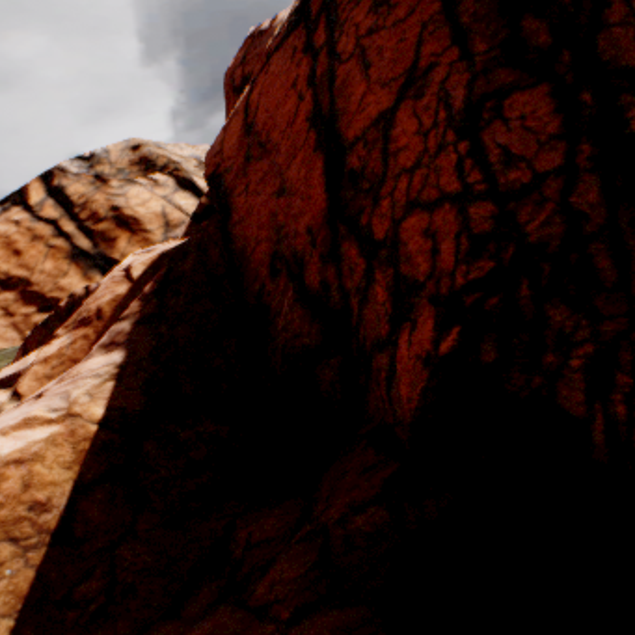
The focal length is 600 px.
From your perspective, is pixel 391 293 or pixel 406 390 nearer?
pixel 406 390

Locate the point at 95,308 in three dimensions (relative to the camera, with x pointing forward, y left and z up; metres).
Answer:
(18.24, 6.99, 0.24)

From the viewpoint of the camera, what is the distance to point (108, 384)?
502 inches

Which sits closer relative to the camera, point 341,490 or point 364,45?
point 341,490

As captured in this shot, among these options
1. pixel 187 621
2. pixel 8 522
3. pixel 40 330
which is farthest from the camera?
pixel 40 330

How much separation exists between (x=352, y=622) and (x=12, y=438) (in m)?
7.66

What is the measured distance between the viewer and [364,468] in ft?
32.9

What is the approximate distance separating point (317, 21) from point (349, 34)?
177 cm

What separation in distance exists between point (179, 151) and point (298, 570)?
43.0 meters

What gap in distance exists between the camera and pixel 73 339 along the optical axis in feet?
57.5

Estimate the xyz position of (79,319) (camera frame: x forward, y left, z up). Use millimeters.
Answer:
(18316, 7581, -107)

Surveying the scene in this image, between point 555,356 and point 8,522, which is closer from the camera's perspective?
point 555,356

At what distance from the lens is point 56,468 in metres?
11.1

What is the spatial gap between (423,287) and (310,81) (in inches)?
245

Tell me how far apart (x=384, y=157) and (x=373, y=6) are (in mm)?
3288

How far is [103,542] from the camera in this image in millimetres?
10748

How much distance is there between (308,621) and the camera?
25.7 feet

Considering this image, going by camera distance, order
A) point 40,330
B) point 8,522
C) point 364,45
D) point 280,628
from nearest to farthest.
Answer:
1. point 280,628
2. point 8,522
3. point 364,45
4. point 40,330

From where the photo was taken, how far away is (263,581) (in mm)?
8737

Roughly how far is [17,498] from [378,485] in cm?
678

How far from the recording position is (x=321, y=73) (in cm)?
1376

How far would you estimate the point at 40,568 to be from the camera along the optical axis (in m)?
10.1

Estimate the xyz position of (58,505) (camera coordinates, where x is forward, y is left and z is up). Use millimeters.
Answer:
(10755, 5050, -3665)
